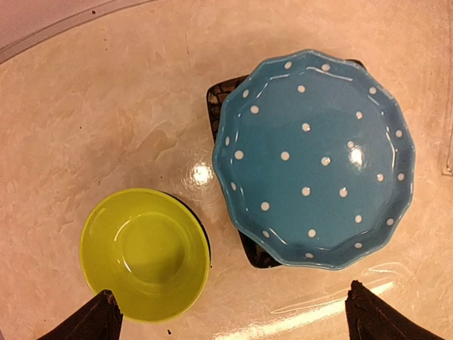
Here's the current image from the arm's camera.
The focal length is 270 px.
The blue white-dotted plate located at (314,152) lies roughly 17 cm from the fingertips.
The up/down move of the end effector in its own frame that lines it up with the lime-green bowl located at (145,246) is 8 cm down.
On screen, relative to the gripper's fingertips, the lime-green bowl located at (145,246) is higher.
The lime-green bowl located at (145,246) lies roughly 17 cm from the fingertips.
